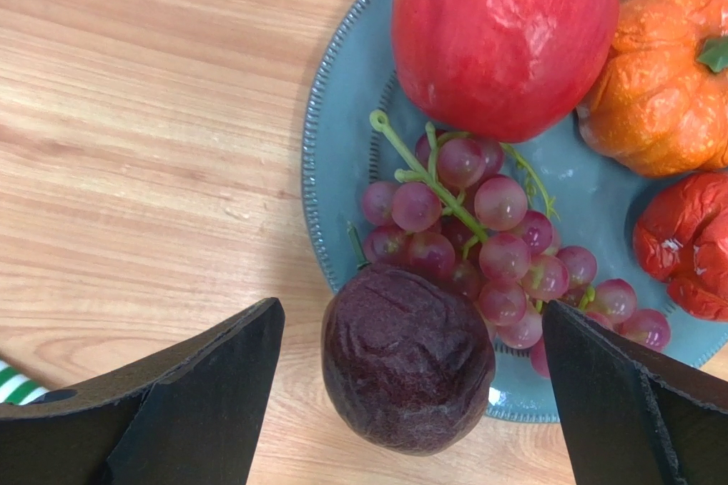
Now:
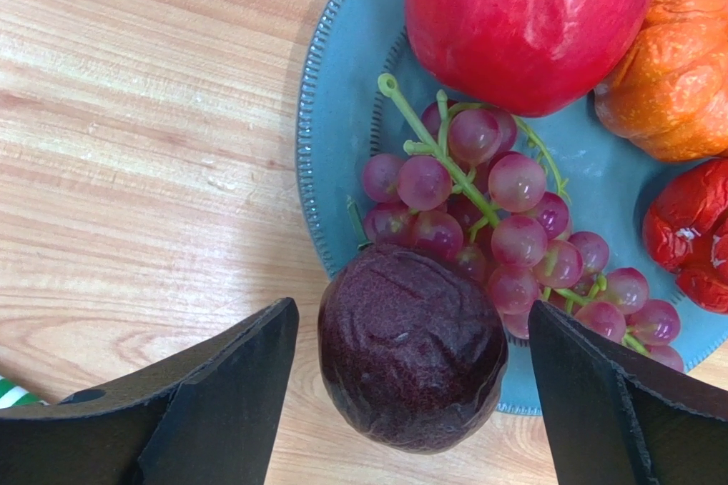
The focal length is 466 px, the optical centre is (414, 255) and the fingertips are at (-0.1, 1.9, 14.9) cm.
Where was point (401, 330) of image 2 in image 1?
[392, 340]
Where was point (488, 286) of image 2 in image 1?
[479, 300]
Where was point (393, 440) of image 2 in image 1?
[388, 441]
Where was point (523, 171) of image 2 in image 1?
[505, 193]
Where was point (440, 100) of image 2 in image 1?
[428, 131]
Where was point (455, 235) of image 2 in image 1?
[447, 253]
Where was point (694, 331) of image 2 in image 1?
[688, 338]
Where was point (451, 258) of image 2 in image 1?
[445, 274]
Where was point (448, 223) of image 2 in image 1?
[440, 243]
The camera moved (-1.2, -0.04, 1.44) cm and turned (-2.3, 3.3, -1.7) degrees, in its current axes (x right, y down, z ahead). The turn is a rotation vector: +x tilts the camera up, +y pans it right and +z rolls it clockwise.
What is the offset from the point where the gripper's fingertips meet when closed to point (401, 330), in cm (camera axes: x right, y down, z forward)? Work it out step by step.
Match in image 1: (392, 340)
Lens distortion: small
Corrected for the turn = (392, 340) rotated by (2.3, -3.3, 1.7) degrees = (363, 320)
Parallax in x = 363 - 401 = -38 px
Pixels from centre = 363 - 414 = -51 px
Depth = (focal length × move right - pixels from centre × move ahead) / parallax = (466 × (-1.2) - (-51) × 1.44) / (-38) = (-559.2 - (-73.44)) / (-38) = -485.76 / (-38) = 12.8 cm
Right of the camera = (x - centre x) × depth / focal length = (401 - 414) × 12.8 / 466 = -0.4 cm
Down from the camera = (y - centre y) × depth / focal length = (330 - 255) × 12.8 / 466 = 2.1 cm
From the fingertips = (right, down, depth) - fingertips = (-0.4, 2.1, 12.8) - (-0.1, 1.9, 14.9) = (-0.3, 0.2, -2.1) cm
Would closing now pinch that exact spot? maybe
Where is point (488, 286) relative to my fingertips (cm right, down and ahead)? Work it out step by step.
Match in image 1: (479, 300)
Lens distortion: small
Corrected for the turn = (479, 300) rotated by (2.3, -3.3, 1.7) degrees = (451, 282)
Parallax in x = 451 - 488 = -37 px
Pixels from centre = 451 - 414 = 37 px
Depth = (focal length × move right - pixels from centre × move ahead) / parallax = (466 × (-1.2) - 37 × 1.44) / (-37) = (-559.2 - 53.28) / (-37) = -612.48 / (-37) = 16.6 cm
Right of the camera = (x - centre x) × depth / focal length = (488 - 414) × 16.6 / 466 = 2.6 cm
Down from the camera = (y - centre y) × depth / focal length = (286 - 255) × 16.6 / 466 = 1.1 cm
From the fingertips = (right, down, depth) - fingertips = (2.6, 1.1, 16.6) - (-0.1, 1.9, 14.9) = (2.7, -0.8, 1.7) cm
Would closing now pinch that exact spot? no
